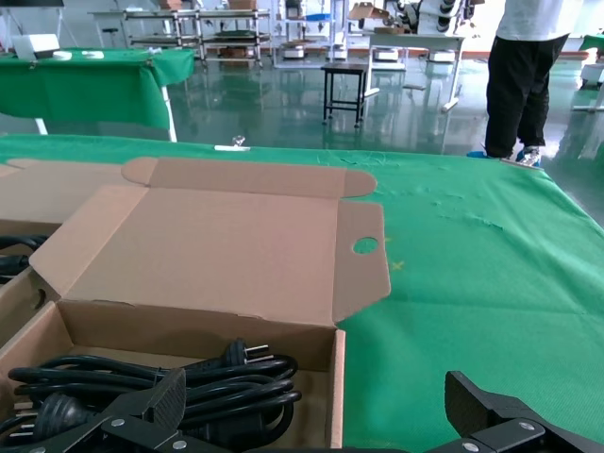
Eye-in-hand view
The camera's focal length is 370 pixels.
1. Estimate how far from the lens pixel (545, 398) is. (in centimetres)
approx. 28.8 cm
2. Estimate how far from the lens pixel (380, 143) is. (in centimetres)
approx. 263.3 cm
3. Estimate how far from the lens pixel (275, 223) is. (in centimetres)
approx. 39.2 cm
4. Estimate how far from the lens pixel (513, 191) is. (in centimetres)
approx. 59.1 cm
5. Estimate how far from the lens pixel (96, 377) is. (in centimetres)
approx. 25.8 cm
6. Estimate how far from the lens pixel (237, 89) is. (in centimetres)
approx. 408.6 cm
